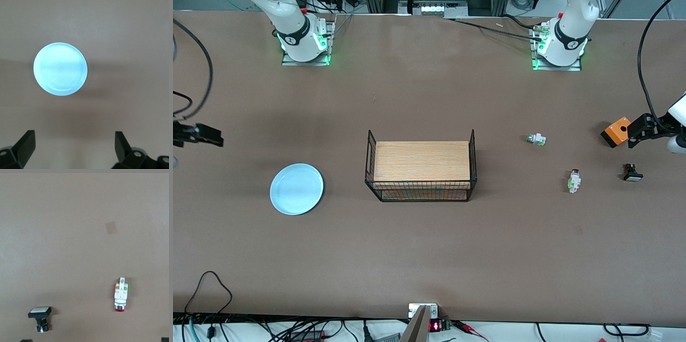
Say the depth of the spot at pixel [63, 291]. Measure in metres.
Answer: 0.568m
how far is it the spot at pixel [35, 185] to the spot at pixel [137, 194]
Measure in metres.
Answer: 0.260m
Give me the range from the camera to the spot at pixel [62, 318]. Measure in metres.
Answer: 0.572m
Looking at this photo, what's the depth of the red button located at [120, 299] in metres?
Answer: 0.509m
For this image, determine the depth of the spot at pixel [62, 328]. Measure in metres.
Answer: 0.572m
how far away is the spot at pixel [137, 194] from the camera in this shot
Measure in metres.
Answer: 0.526m
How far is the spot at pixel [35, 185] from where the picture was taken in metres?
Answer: 0.572m
